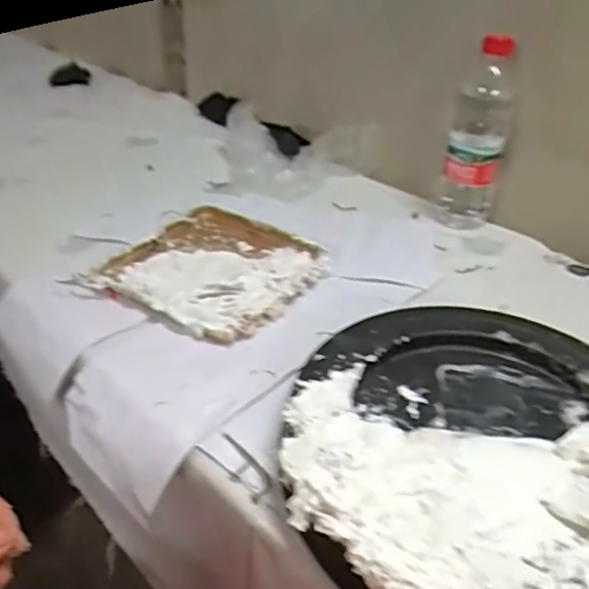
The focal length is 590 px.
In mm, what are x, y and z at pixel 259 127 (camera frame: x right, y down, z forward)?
(-54, -254, 894)

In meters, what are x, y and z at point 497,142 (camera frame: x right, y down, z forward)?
(0.241, -0.181, 0.700)

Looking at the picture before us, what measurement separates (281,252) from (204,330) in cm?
16.7

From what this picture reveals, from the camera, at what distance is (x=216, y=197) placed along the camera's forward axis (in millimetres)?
766

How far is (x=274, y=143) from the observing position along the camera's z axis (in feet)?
3.052

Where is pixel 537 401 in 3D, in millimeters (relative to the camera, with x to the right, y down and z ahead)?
(187, 82, 453)

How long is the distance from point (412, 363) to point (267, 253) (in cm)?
24.3

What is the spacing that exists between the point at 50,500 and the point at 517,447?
0.804 meters

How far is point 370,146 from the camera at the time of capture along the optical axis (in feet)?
2.957

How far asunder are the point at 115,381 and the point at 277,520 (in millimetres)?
195

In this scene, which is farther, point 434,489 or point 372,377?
point 372,377

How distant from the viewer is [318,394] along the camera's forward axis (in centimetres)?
42.8

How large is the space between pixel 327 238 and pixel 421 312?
267mm

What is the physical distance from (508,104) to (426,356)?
14.61 inches

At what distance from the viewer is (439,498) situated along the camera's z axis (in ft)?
1.182

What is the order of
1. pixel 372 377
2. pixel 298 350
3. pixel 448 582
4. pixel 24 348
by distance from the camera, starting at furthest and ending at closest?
pixel 24 348, pixel 298 350, pixel 372 377, pixel 448 582

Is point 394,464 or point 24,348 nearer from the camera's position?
point 394,464

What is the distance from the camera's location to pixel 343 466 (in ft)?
1.208

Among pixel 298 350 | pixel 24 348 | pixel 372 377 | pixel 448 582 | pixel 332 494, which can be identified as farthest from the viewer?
pixel 24 348

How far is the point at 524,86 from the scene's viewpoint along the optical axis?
682mm

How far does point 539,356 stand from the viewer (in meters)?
0.482

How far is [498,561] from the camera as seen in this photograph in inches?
12.87
